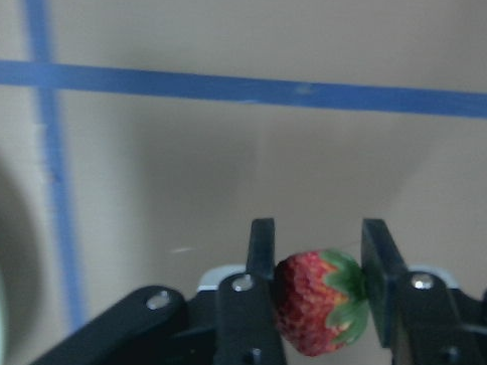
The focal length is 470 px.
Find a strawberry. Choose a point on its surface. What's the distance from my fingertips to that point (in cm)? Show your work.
Where the fingertips would meet: at (319, 251), depth ≈ 15.9 cm
Strawberry: at (319, 294), depth ≈ 13.9 cm
Ahead = object depth - fingertip depth = 13.9 - 15.9 = -2.0 cm
Right of the fingertips ≈ -0.2 cm
Down from the fingertips ≈ 0.8 cm
Straight-line distance = sqrt(ahead^2 + right^2 + down^2) = sqrt((-2.0)^2 + (-0.2)^2 + 0.8^2) = 2.2 cm
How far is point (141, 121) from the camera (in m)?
0.185
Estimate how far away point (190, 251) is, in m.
0.202
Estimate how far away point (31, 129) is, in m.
0.187
